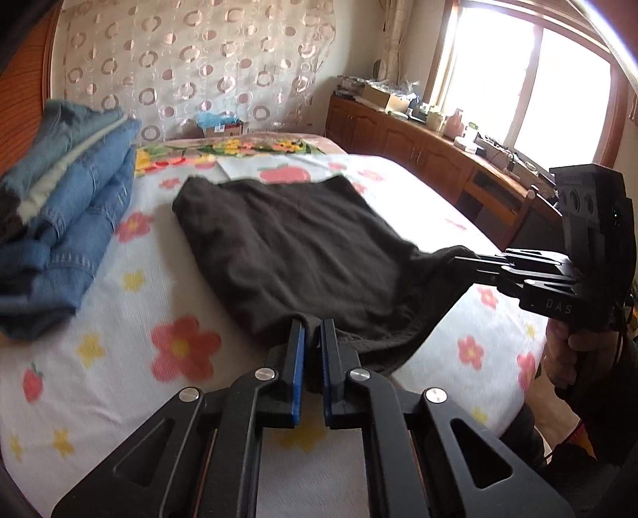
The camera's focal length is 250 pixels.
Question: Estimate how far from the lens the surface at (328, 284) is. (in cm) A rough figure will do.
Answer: 19 centimetres

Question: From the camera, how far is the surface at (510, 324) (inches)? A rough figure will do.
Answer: 8 inches

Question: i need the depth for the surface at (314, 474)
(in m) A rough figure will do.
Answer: 0.10 metres

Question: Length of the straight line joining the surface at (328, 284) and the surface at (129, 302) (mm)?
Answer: 162 millimetres

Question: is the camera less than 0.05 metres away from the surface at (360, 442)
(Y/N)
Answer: N

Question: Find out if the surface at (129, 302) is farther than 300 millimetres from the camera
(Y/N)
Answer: N

